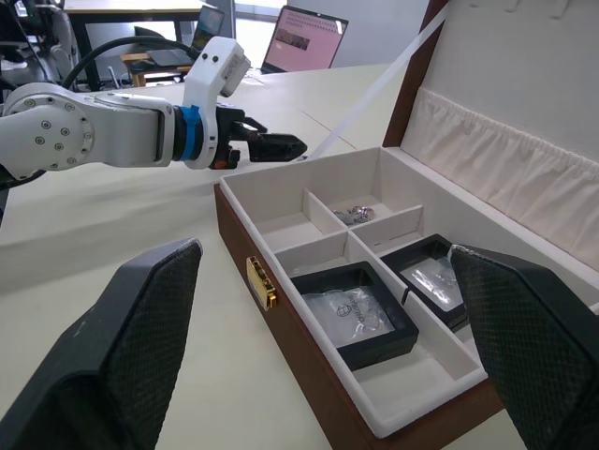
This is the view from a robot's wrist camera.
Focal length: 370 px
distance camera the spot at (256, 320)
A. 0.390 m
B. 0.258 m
B. 0.258 m

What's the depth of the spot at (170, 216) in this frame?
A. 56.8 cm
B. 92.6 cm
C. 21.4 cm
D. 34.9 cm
D. 34.9 cm

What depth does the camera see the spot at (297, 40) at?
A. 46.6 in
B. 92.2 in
A. 46.6 in

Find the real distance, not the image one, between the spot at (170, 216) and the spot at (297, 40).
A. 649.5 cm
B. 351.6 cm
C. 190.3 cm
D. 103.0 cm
D. 103.0 cm

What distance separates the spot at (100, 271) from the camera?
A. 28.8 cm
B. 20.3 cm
A. 28.8 cm

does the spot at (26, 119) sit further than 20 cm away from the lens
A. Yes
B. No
A. Yes

